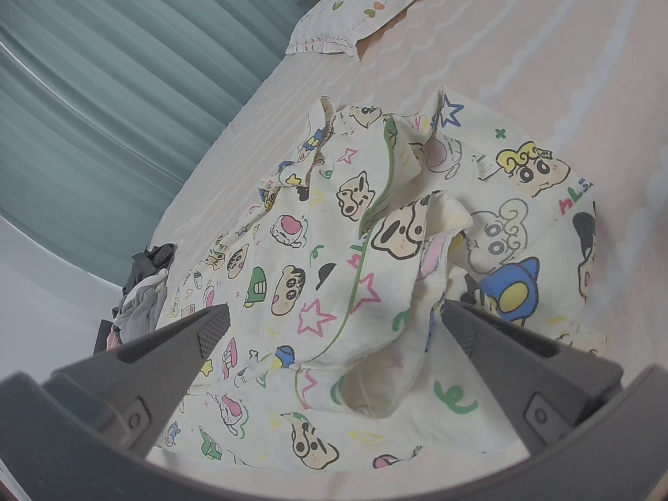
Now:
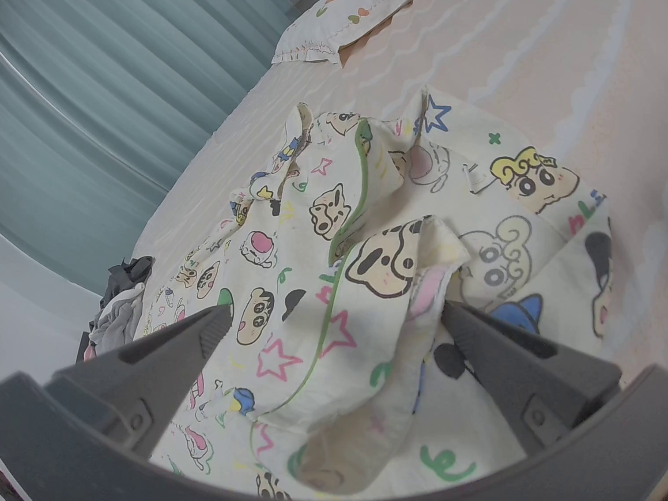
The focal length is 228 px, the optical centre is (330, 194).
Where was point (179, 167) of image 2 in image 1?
[193, 157]
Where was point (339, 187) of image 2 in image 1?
[363, 174]
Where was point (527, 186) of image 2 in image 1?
[526, 174]
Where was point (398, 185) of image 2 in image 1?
[417, 173]
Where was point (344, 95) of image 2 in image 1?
[363, 88]
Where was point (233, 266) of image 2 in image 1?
[264, 247]
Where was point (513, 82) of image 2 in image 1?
[519, 81]
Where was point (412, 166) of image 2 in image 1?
[428, 156]
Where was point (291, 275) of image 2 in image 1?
[323, 251]
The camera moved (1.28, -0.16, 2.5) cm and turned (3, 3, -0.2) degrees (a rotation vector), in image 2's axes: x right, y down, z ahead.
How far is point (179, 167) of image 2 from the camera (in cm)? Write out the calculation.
Same point in image 1: (193, 157)
Lens distortion: too large to triangulate
Depth ≈ 141.7 cm
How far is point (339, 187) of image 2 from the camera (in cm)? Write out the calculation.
Same point in image 1: (363, 174)
Lens distortion: small
With the camera's turn undone = (363, 174) rotated by (-3, -3, 0.2) degrees = (351, 186)
Parallax in x = 351 − 339 = 12 px
Pixels from centre = 351 − 330 = 21 px
Depth = (focal length × move right − pixels from centre × move ahead) / parallax = (228 × 1.28 − 21 × 2.5) / 12 = (291.84 − 52.5) / 12 = 239.34 / 12 = 19.9 cm
